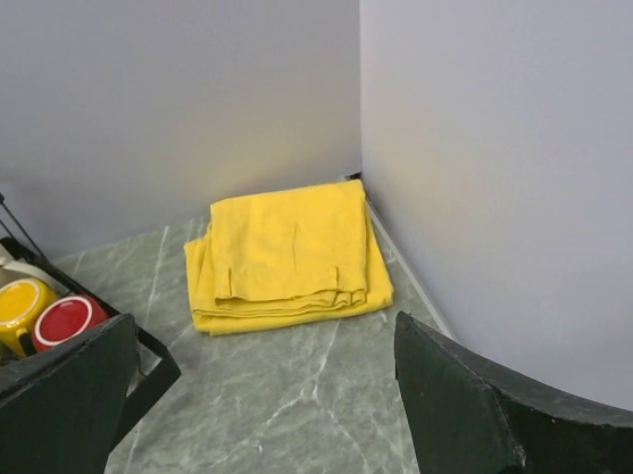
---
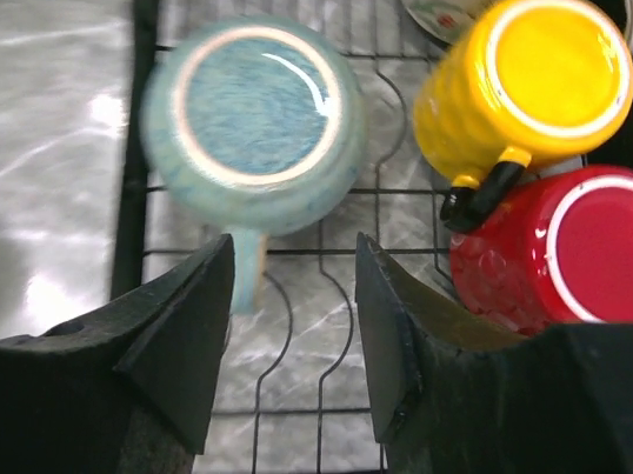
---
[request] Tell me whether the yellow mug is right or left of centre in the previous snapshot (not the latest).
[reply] left
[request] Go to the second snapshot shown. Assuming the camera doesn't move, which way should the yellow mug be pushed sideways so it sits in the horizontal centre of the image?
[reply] left
